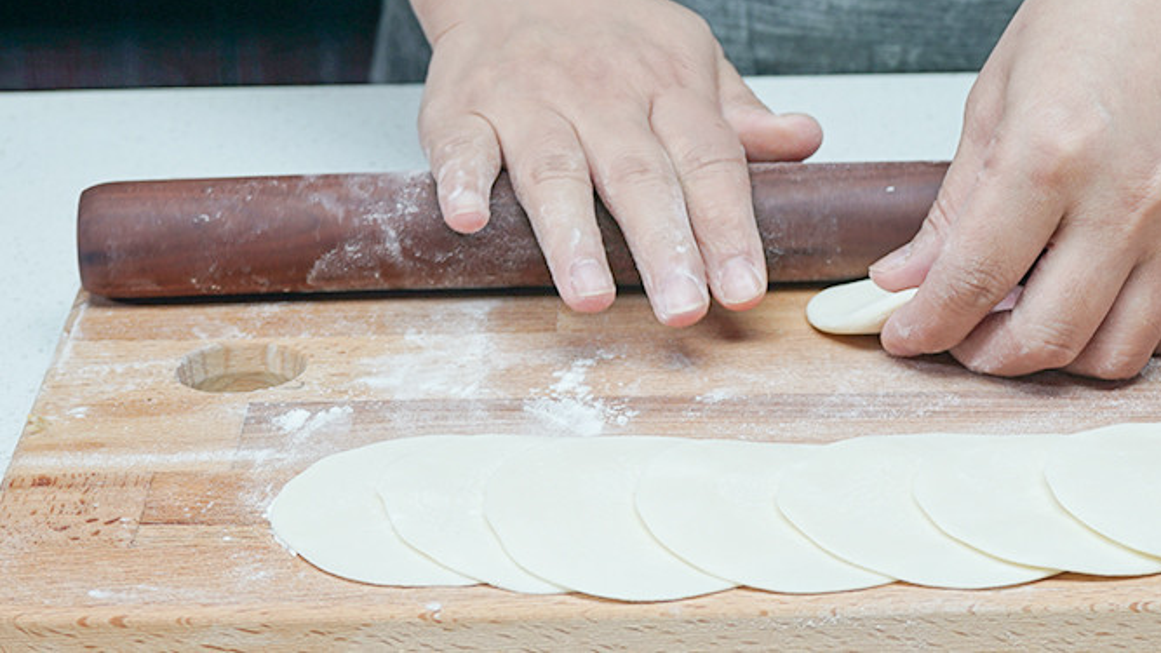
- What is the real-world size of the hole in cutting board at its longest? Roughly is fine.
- 4 centimetres
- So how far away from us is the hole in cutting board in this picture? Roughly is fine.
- 73 centimetres
